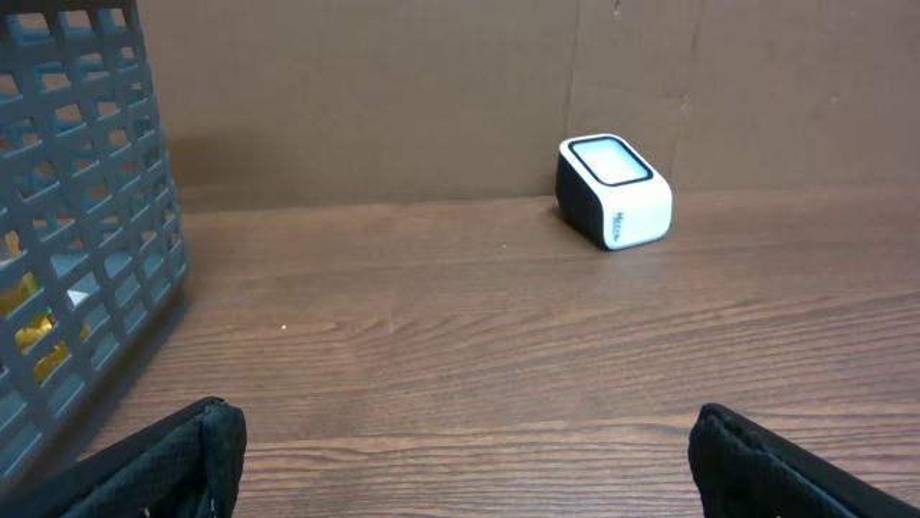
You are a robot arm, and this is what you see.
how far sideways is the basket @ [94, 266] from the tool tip Should be 223 mm to the left.
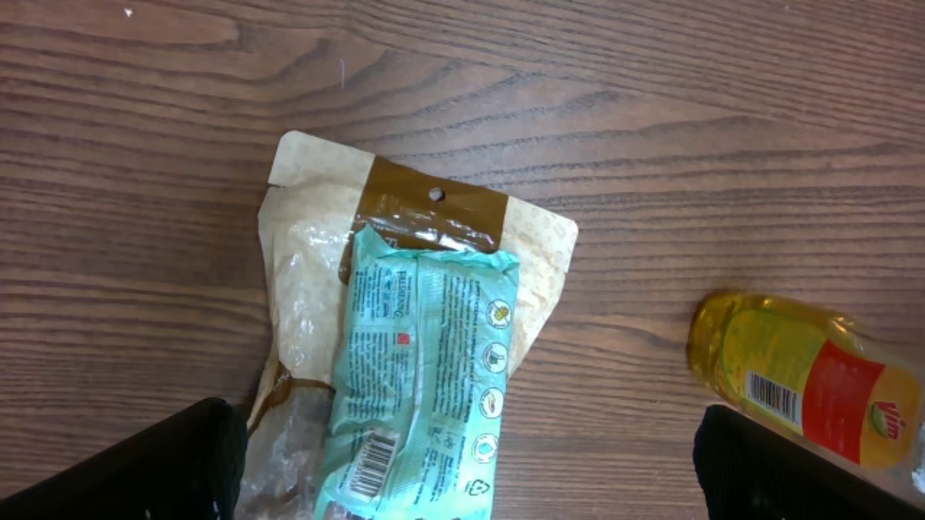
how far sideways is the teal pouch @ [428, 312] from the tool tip Should be 14 mm to the left.
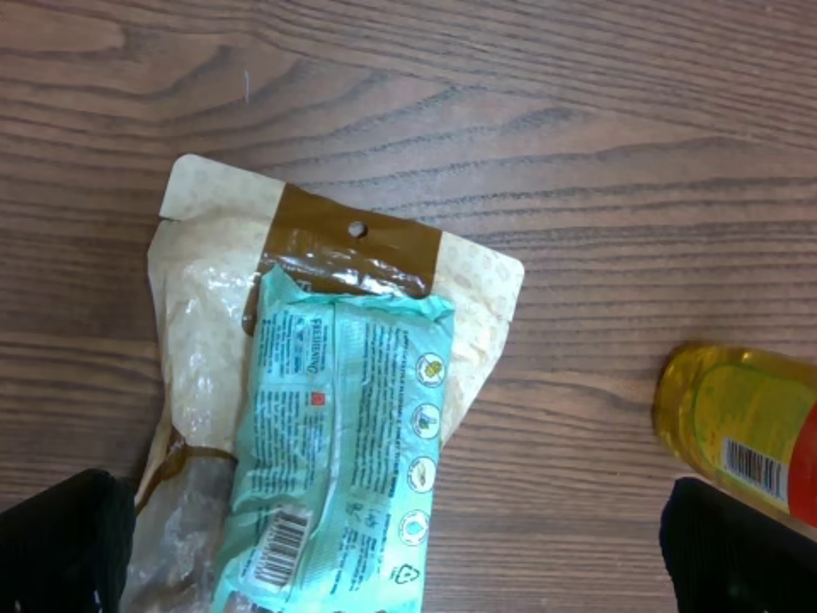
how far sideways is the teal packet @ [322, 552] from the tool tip Should be 23 mm to the left.
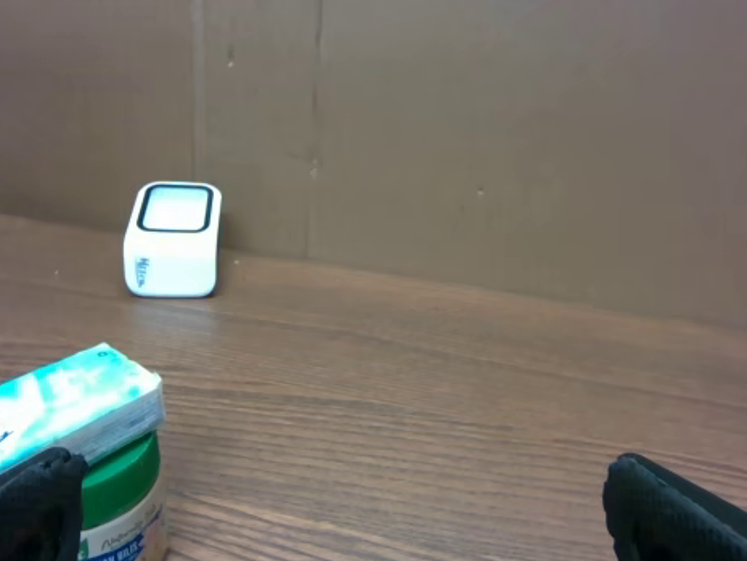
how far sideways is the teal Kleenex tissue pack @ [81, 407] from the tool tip Should be 115 mm to the left.
